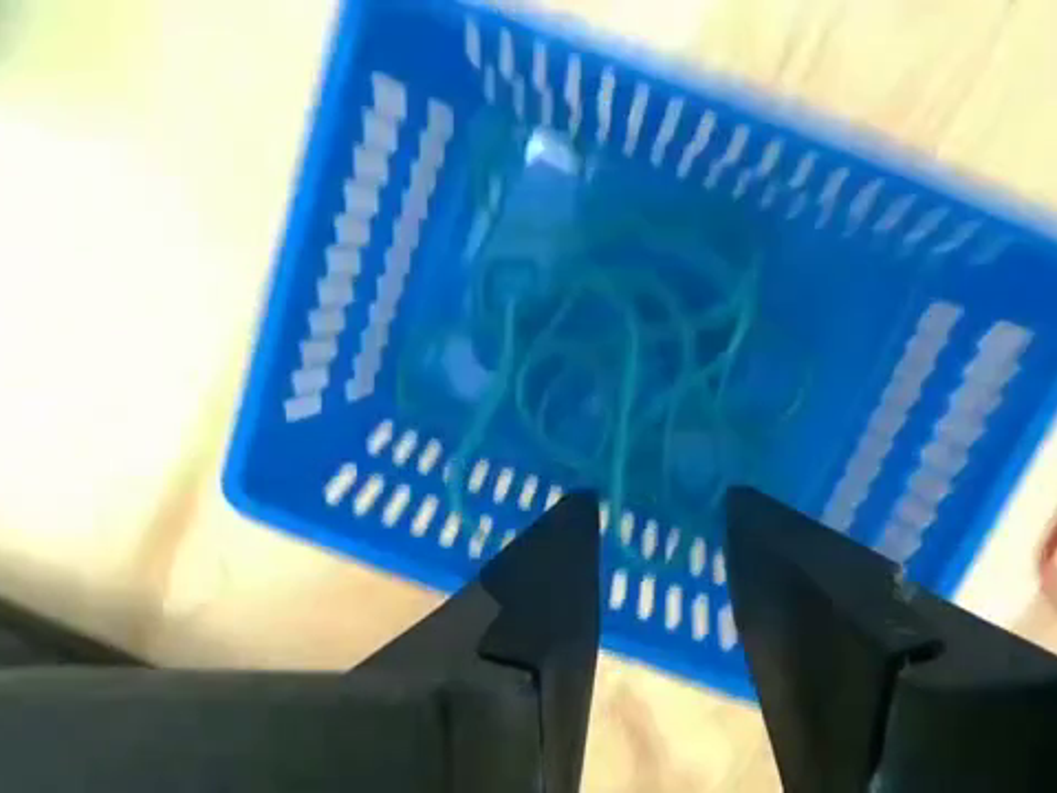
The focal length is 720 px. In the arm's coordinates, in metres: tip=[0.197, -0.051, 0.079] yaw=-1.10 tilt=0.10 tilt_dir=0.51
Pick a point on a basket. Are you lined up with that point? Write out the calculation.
Basket: at (390, 221)
Where the gripper would land: (631, 396)
Gap right in the image ~ -0.057 m
Gap up in the image ~ 0.047 m
Image right, in the arm's axes = (cos(yaw), sin(yaw)) = (cos(-1.10), sin(-1.10)) = (0.454, -0.891)
Image up, in the arm's axes = (-sin(yaw), cos(yaw)) = (0.891, 0.454)
Move = gap right * image right + gap up * image up = -0.057 * (0.454, -0.891) + 0.047 * (0.891, 0.454) = (0.016, 0.072) m
New position = tip + move = (0.197, -0.051) + (0.016, 0.072) = (0.213, 0.021) m
Distance to move = sqrt(0.016**2 + 0.072**2) = 0.074 m
Lined up (within 0.02 m)? 0.074 >= 0.02, so no
